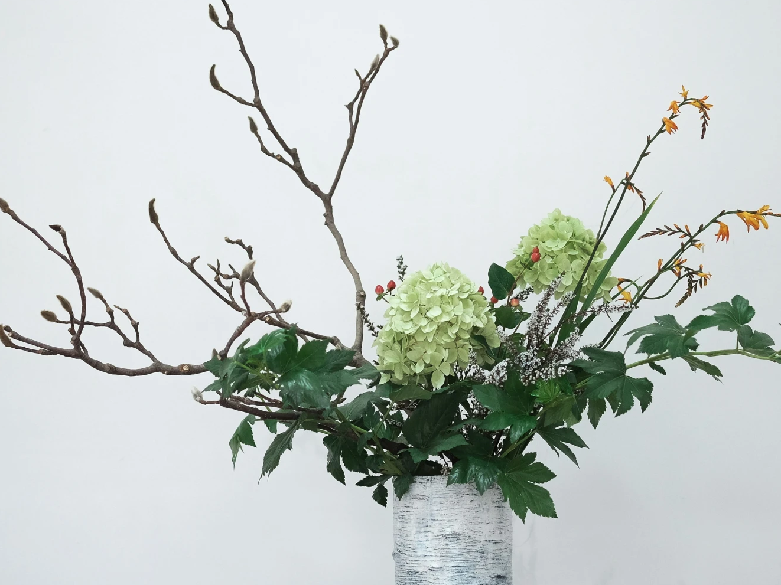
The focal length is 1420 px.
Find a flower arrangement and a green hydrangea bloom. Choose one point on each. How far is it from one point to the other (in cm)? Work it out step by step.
Flower arrangement: at (442, 330), depth ≈ 135.3 cm
Green hydrangea bloom: at (432, 326), depth ≈ 134.4 cm
Difference in the image plane ≈ 1.0 cm
Depth difference = 135.3 − 134.4 = 0.9 cm
Total distance = √(difference in the image plane² + depth difference²) = √(1.0² + 0.9²) = 1.3 cm
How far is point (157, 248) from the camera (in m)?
1.849
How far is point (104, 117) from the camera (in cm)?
186.9
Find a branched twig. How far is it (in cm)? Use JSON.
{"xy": [283, 147], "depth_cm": 146.7}
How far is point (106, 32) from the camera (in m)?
1.881
